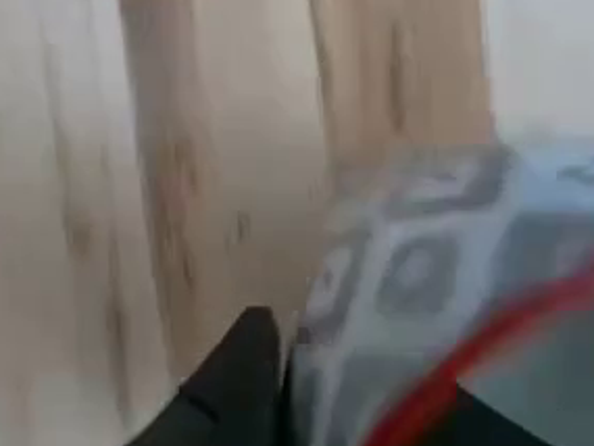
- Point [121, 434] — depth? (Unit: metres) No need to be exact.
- 0.15 metres
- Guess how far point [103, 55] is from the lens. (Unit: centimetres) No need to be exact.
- 15 centimetres
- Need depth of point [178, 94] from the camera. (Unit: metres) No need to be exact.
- 0.15 metres
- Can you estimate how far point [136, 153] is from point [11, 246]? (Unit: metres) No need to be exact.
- 0.04 metres
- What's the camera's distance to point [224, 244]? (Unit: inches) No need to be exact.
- 6 inches
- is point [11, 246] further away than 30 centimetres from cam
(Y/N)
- N
